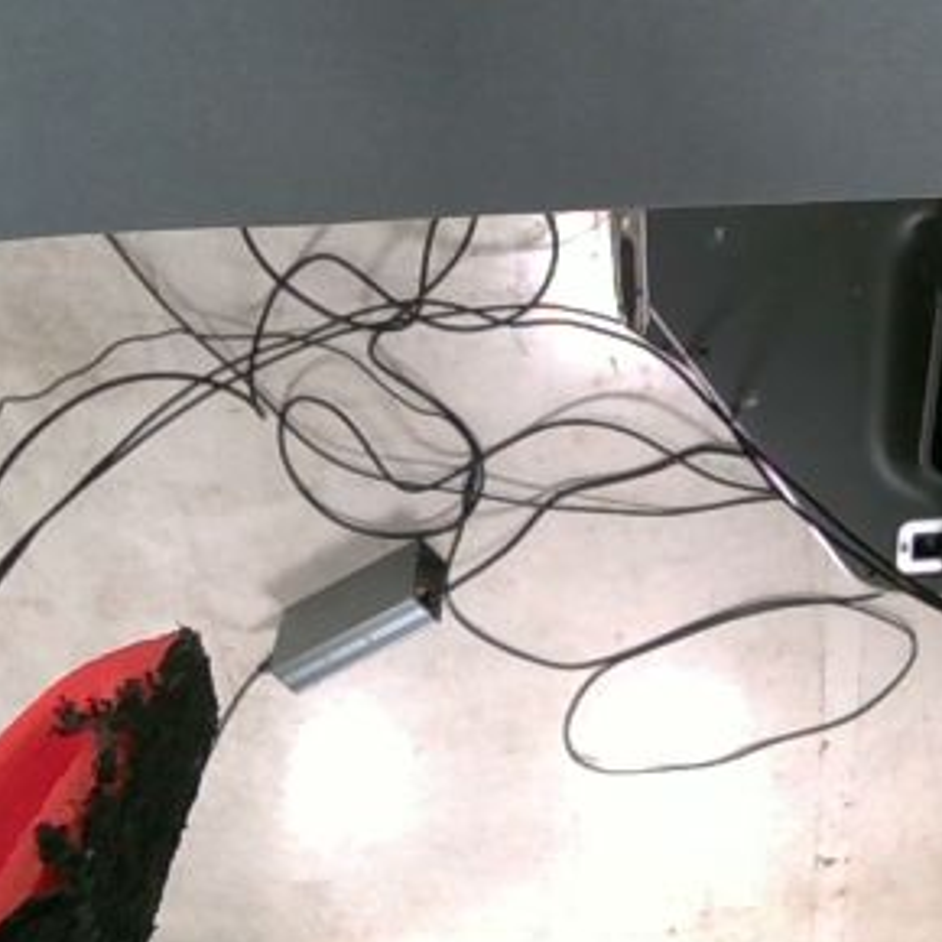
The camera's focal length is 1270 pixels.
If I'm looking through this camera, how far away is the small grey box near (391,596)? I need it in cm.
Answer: 137.2 centimeters
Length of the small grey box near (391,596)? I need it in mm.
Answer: 214 millimeters
